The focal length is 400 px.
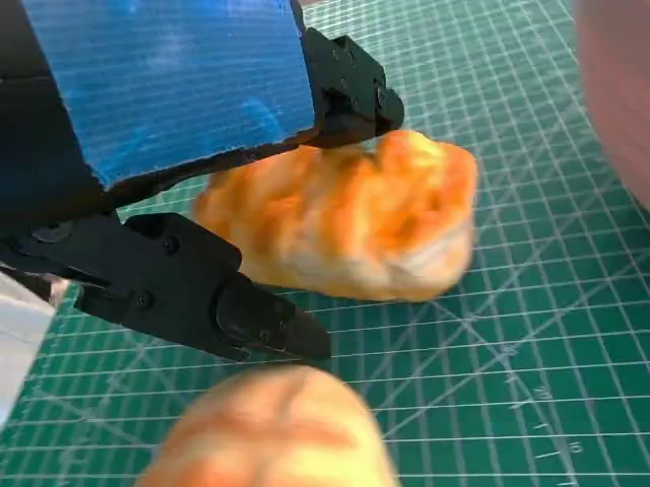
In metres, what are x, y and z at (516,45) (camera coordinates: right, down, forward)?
(0.110, -0.114, 0.224)

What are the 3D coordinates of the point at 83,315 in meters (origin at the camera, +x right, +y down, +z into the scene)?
(-0.117, 0.034, 0.193)

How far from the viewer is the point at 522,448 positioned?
0.379ft

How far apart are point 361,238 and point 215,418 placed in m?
0.07

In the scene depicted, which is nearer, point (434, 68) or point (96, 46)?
point (96, 46)

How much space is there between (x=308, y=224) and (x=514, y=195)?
0.09 meters

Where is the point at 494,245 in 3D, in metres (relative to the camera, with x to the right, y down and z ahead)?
(0.067, 0.000, 0.156)

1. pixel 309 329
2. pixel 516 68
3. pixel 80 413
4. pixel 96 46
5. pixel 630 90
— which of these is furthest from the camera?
pixel 516 68

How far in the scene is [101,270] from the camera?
0.07 meters

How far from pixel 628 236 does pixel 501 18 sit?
0.558ft

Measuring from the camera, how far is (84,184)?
5.5cm

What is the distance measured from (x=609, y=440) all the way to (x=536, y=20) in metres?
0.23

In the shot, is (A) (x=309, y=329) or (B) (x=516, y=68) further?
(B) (x=516, y=68)

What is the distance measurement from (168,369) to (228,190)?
0.08 metres

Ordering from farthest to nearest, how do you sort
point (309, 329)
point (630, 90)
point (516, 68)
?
point (516, 68) > point (309, 329) > point (630, 90)

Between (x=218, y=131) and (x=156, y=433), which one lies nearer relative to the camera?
(x=218, y=131)

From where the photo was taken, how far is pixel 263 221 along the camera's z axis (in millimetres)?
146

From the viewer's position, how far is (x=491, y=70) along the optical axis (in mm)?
218

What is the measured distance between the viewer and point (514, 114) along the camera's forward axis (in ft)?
0.64

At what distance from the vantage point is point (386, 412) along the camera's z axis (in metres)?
0.13

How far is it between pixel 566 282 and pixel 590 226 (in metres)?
0.03

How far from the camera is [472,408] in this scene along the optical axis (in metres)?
0.12

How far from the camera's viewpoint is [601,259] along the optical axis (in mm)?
141
